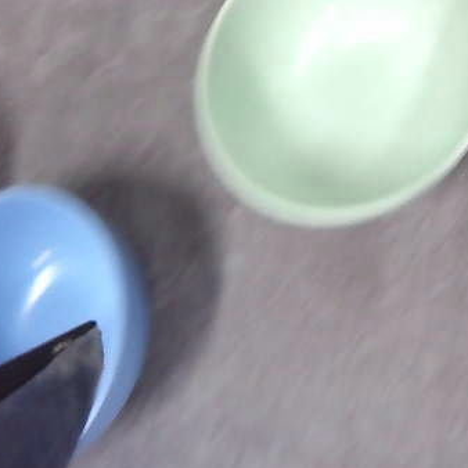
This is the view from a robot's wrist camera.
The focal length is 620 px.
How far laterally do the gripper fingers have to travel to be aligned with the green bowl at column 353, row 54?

1.7 centimeters to the right

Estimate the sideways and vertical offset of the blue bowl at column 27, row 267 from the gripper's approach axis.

16.4 centimeters to the left, 8.0 centimeters down

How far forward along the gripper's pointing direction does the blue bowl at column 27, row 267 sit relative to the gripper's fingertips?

20.1 centimeters

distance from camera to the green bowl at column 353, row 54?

32.6 centimeters

